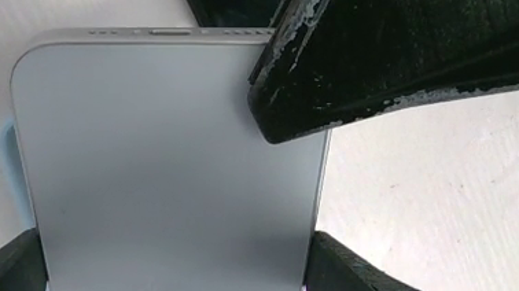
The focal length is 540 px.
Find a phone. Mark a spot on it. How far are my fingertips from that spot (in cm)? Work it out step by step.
Where the fingertips would meet: at (178, 243), depth ≈ 14.9 cm
Phone: at (173, 217), depth ≈ 13.2 cm
Forward = object depth - fingertip depth = 13.2 - 14.9 = -1.7 cm
Right of the fingertips ≈ -0.1 cm
Down from the fingertips ≈ -0.8 cm
Distance = sqrt(forward^2 + right^2 + down^2) = sqrt((-1.7)^2 + (-0.1)^2 + (-0.8)^2) = 1.9 cm
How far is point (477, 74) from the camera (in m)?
0.089
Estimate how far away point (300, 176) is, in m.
0.126
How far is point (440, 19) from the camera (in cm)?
8.7
